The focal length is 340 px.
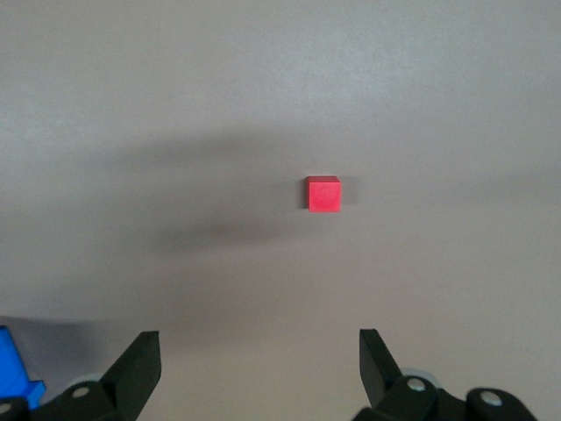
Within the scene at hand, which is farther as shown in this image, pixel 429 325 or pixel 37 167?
pixel 429 325

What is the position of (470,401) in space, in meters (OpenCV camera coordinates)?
(0.054, 0.054, 0.096)

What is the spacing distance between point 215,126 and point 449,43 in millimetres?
276

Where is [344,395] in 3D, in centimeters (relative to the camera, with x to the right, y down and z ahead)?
(9.5, 27.8, 51.1)

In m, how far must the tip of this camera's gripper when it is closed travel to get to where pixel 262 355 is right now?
0.358

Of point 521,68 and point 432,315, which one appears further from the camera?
point 432,315

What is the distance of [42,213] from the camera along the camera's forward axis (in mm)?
424

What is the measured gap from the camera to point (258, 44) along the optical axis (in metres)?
0.369

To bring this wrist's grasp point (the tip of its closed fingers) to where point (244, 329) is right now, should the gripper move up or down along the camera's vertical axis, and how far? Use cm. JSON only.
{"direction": "down", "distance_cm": 10.5}

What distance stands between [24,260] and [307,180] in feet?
1.261

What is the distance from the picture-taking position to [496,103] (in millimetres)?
387

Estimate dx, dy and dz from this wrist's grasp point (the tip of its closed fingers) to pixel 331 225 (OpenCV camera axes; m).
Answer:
(0.073, -0.042, 0.268)

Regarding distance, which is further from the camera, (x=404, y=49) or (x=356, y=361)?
(x=356, y=361)

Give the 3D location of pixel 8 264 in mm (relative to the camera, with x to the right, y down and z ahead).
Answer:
(-362, 69, 444)

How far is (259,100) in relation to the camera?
1.270 ft

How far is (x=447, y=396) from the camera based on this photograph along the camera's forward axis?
0.349ft

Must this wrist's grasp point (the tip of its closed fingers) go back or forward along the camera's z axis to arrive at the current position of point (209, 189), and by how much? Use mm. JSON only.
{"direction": "forward", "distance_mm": 253}

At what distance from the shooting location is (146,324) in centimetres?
47.2

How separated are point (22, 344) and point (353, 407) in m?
0.496

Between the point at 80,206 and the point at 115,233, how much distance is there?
5.3 cm

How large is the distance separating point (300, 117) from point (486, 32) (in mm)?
220

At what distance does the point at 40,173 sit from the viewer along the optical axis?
0.409 m

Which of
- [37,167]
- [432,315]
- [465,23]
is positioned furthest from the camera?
[432,315]

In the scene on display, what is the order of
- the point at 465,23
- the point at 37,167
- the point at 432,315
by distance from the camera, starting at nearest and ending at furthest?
1. the point at 465,23
2. the point at 37,167
3. the point at 432,315

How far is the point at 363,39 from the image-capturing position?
1.206 ft

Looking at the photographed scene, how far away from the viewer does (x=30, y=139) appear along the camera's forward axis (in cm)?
39.7

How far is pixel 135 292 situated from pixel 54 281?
0.355 feet
